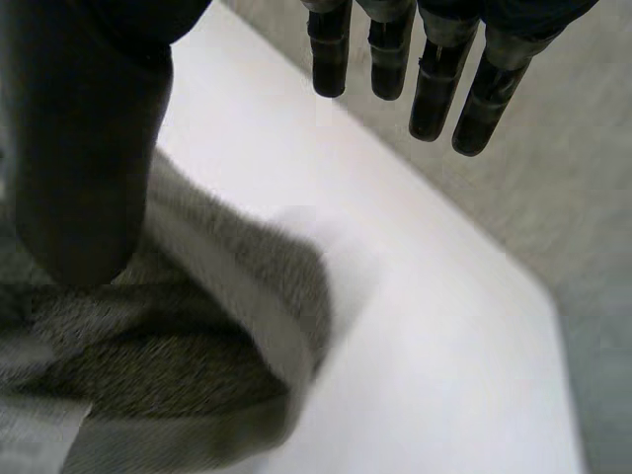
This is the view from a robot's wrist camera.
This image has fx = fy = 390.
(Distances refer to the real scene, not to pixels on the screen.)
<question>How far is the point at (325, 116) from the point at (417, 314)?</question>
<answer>32.6 cm</answer>
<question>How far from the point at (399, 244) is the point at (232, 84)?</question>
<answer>26.6 cm</answer>
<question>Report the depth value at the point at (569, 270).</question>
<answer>55.1 cm</answer>
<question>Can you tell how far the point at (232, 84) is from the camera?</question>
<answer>45.5 cm</answer>
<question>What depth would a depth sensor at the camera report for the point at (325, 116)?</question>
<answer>54.7 cm</answer>
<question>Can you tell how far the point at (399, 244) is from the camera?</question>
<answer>40.9 cm</answer>
